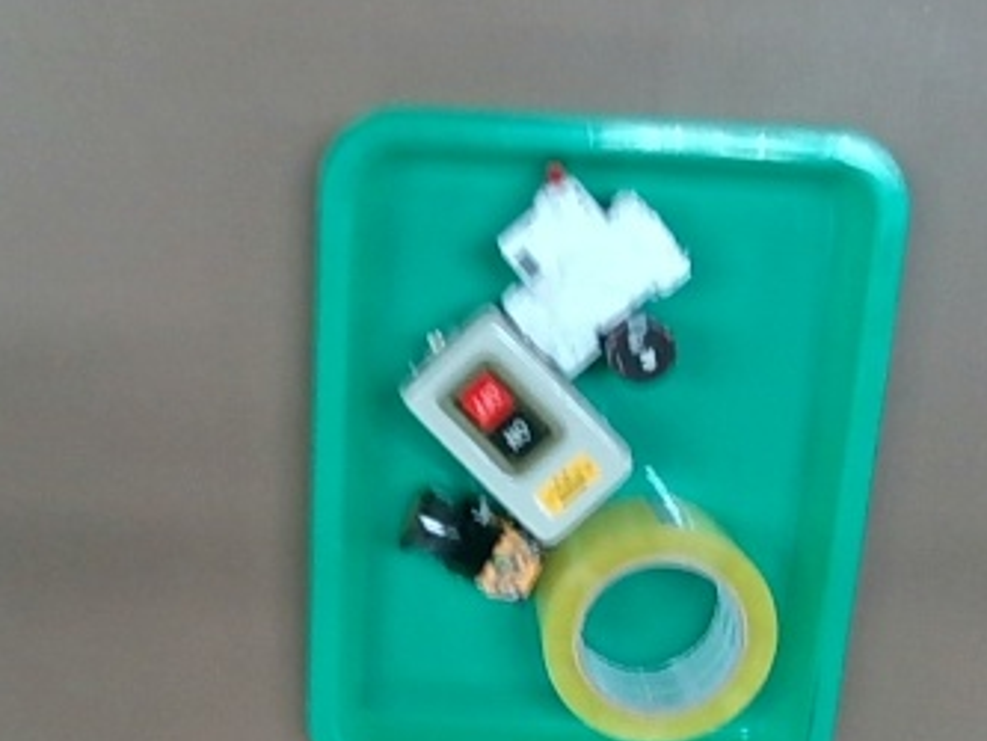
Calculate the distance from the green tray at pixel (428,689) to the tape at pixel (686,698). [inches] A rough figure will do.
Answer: 5
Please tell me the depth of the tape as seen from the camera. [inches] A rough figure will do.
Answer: 22
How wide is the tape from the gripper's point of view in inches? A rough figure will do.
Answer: 5
